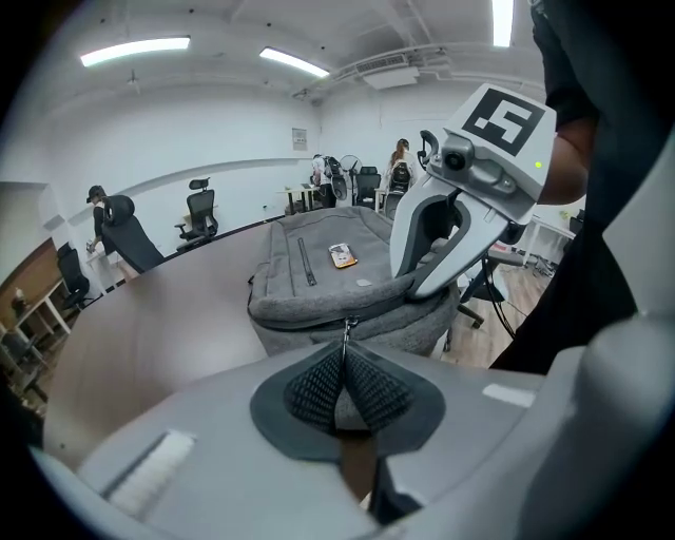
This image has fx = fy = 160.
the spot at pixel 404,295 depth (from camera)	12.5 cm
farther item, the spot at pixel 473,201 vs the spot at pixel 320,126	The spot at pixel 320,126
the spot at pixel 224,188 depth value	246.2 cm
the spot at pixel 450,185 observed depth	12.0 cm
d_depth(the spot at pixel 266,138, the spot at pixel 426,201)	249.8 cm
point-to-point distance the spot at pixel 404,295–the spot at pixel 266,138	400.2 cm
